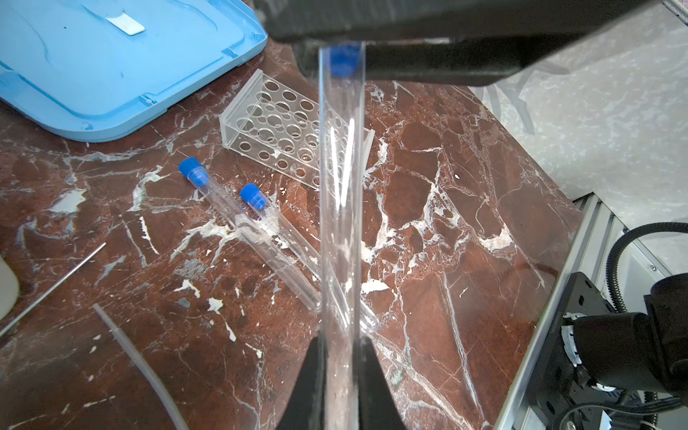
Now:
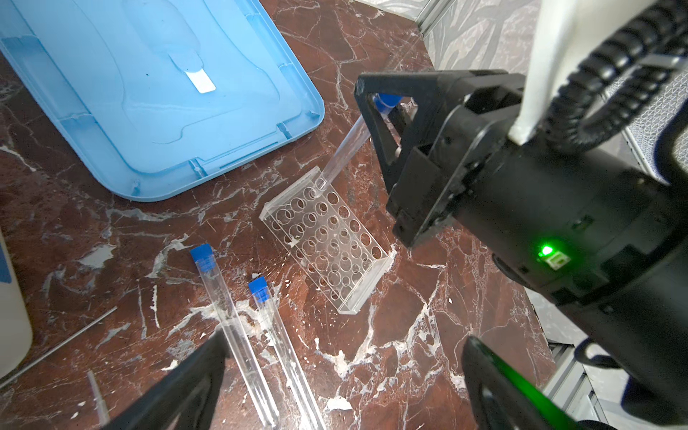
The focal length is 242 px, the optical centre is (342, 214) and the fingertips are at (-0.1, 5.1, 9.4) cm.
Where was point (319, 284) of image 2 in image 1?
[315, 185]
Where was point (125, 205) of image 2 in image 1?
[84, 151]
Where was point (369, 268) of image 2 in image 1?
[362, 158]
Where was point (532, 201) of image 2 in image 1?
out of view
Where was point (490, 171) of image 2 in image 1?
out of view
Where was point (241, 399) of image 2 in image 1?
[269, 301]
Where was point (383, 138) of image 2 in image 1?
out of view
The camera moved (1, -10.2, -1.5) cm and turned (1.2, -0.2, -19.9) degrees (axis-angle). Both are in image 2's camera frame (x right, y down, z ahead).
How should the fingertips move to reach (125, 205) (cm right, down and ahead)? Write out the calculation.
In image 1: (84, 151)
Lens distortion: small
Corrected for the turn = (84, 151) rotated by (-1.2, 0.2, 19.9) degrees = (124, 74)
Shift in y = 74 − 205 = -131 px
Pixels from centre = 74 − 214 = -140 px
Depth = (focal length × move down − pixels from centre × move ahead) / shift = (242 × (-10.2) − (-140) × (-1.5)) / (-131) = (-2468.4 − 210) / (-131) = -2678.4 / (-131) = 20.4 cm
Right of the camera = (x − centre x) × depth / focal length = (125 − 342) × 20.4 / 242 = -18.3 cm
Down from the camera = (y − centre y) × depth / focal length = (205 − 214) × 20.4 / 242 = -0.8 cm
From the fingertips = (right, down, depth) − fingertips = (-18.3, -0.8, 20.4) − (-0.1, 5.1, 9.4) = (-18.2, -5.9, 11.0) cm
If I closed now, would that point be between the fingertips? no
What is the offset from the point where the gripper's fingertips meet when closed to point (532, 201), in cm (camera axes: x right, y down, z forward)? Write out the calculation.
In image 1: out of view, so can't triangulate
Depth ≈ 9.1 cm
Right of the camera = (x − centre x) × depth / focal length = (532 − 342) × 9.1 / 242 = 7.1 cm
Down from the camera = (y − centre y) × depth / focal length = (201 − 214) × 9.1 / 242 = -0.5 cm
From the fingertips = (right, down, depth) − fingertips = (7.1, -0.5, 9.1) − (-0.1, 5.1, 9.4) = (7.2, -5.6, -0.3) cm
If I closed now, would that point be between the fingertips? no
